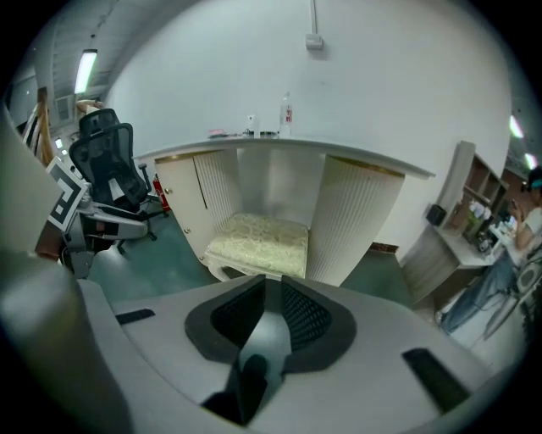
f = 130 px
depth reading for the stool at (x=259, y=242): 17 inches
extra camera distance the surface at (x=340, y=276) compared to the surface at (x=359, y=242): 5 inches
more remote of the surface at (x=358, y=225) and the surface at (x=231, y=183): the surface at (x=231, y=183)
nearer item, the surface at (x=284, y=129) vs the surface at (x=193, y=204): the surface at (x=193, y=204)
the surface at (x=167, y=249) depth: 34 inches
